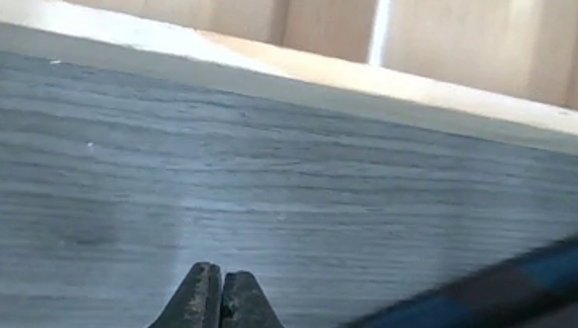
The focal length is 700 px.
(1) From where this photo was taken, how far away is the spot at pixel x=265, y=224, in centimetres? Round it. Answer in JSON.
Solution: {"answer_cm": 20}
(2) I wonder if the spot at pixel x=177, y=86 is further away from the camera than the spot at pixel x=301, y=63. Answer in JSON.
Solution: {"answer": true}
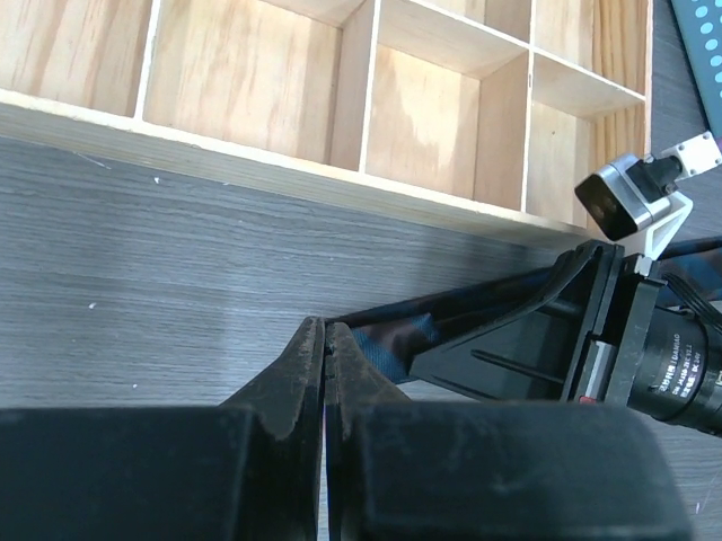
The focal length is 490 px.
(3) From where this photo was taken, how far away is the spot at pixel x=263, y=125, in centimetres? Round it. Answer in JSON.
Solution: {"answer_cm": 28}
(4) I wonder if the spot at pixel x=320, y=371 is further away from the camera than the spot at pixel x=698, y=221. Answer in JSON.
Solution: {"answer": false}
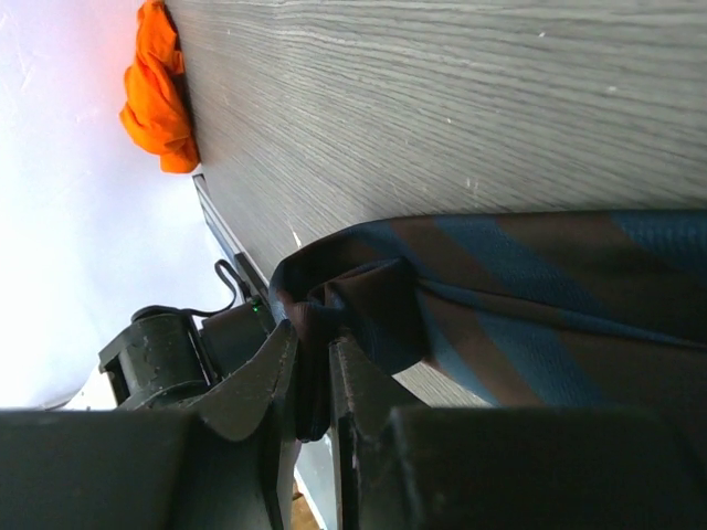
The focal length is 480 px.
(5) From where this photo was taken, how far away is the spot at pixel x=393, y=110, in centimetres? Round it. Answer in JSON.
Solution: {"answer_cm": 15}
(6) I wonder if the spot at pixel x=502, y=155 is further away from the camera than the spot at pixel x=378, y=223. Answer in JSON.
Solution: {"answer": false}
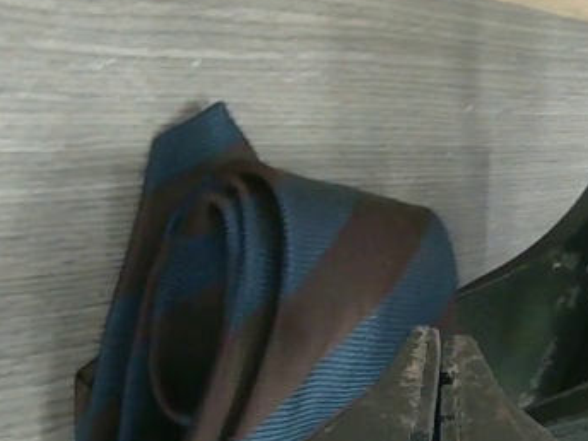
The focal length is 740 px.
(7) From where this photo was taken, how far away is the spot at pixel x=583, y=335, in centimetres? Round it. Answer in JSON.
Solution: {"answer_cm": 25}
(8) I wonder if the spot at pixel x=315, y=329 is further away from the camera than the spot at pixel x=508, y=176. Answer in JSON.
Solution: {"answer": false}
